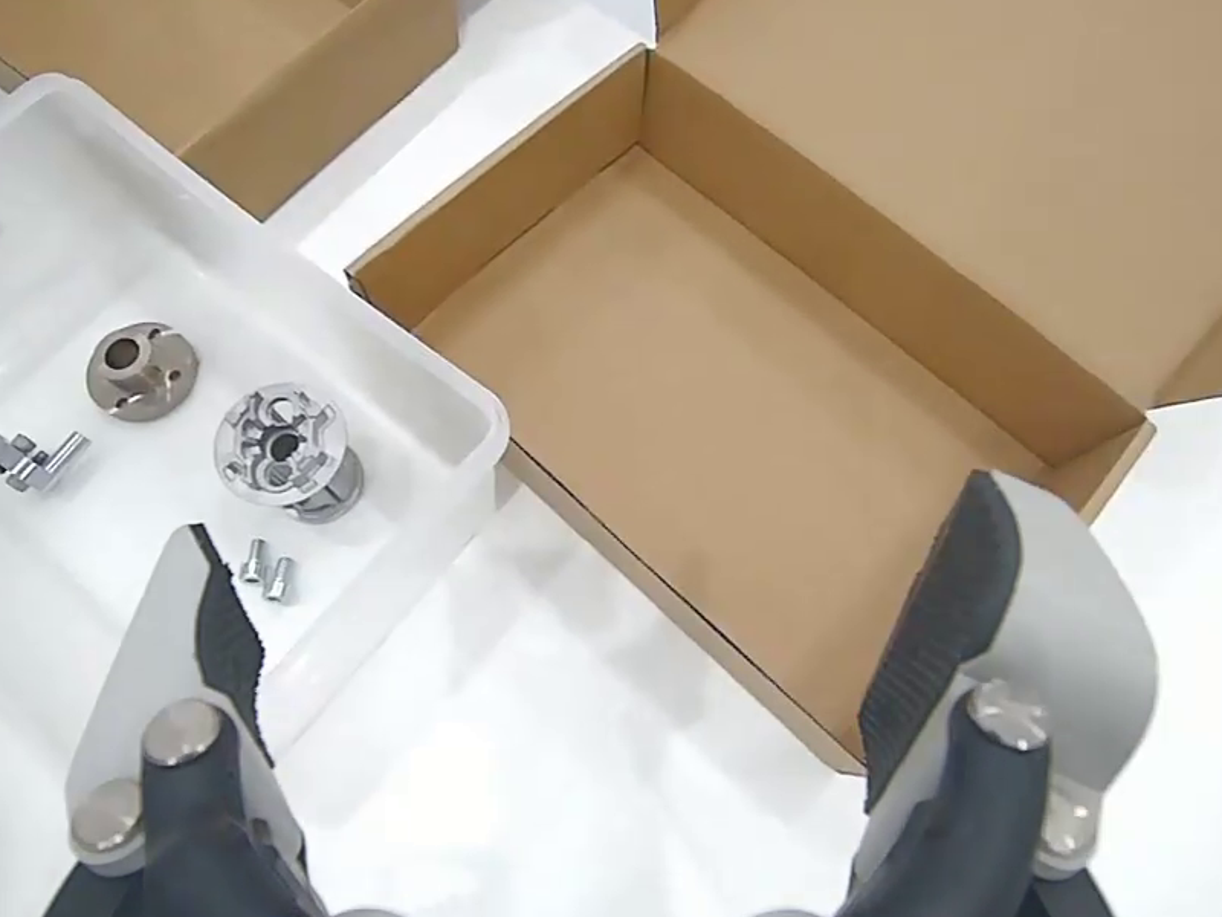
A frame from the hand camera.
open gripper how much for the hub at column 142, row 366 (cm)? It measures about 5.4 cm.
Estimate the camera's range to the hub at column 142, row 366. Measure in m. That's 0.372 m.
